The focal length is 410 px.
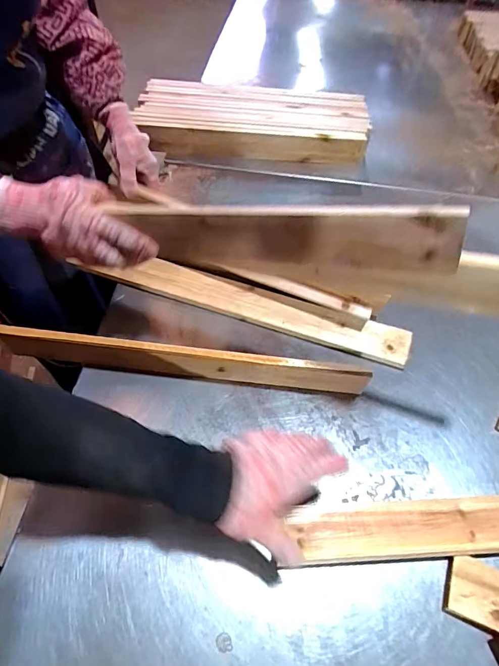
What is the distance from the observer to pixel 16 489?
3.624 ft

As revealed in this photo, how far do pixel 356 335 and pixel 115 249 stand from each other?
1.171 ft

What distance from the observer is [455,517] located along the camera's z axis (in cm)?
46.2

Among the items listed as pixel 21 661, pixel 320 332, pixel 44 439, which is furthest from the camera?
pixel 320 332

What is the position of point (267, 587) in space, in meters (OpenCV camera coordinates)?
(0.020, 0.273, 0.435)

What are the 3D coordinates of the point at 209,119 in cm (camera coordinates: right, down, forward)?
(-8.4, -45.3, 85.8)

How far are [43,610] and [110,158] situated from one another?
695mm

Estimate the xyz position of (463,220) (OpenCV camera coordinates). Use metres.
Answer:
(0.175, -0.092, 0.331)

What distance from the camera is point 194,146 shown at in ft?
2.730

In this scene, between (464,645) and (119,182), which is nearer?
(464,645)

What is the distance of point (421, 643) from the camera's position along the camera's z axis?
16.47 inches

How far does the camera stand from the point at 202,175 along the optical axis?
0.833 metres

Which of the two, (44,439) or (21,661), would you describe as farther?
(21,661)

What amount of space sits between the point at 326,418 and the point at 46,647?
390 millimetres

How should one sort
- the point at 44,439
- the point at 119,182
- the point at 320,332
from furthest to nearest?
the point at 119,182 > the point at 320,332 > the point at 44,439

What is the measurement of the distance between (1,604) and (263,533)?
28.2 centimetres

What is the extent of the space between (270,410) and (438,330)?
0.969ft

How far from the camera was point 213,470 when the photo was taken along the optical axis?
0.377m

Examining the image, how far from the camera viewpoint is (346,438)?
532 mm

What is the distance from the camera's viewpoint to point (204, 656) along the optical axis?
0.405m

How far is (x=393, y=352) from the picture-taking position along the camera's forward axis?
1.936ft

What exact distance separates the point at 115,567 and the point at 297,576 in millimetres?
199
